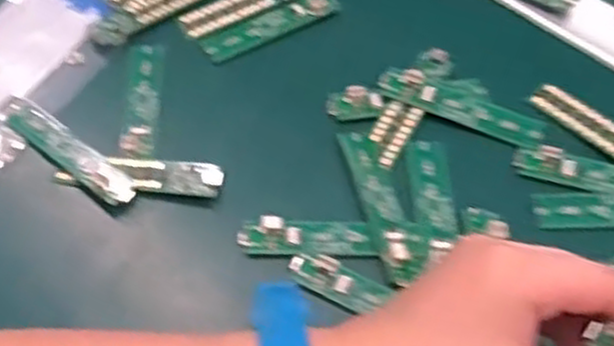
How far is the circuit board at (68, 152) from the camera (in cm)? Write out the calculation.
Endpoints: (6, 102), (131, 201)
Actual span ≈ 8.1 cm
Span in pixels = √((131 − 6)² + (201 − 102)²) = 159 px
Focal length ≈ 770 px
Distance from the camera = focal length × actual span ÷ span in pixels = 770 × 8.1 ÷ 159 = 39.2 cm
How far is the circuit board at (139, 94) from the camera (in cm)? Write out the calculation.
Endpoints: (149, 44), (136, 159)
Actual span ≈ 6.2 cm
Span in pixels = √((149 − 136)² + (159 − 44)²) = 116 px
Distance from the camera = focal length × actual span ÷ span in pixels = 770 × 6.2 ÷ 116 = 41.2 cm
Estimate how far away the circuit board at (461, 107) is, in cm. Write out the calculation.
Endpoints: (383, 74), (545, 135)
Actual span ≈ 9.1 cm
Span in pixels = √((545 − 383)² + (135 − 74)²) = 173 px
Distance from the camera = focal length × actual span ÷ span in pixels = 770 × 9.1 ÷ 173 = 40.5 cm
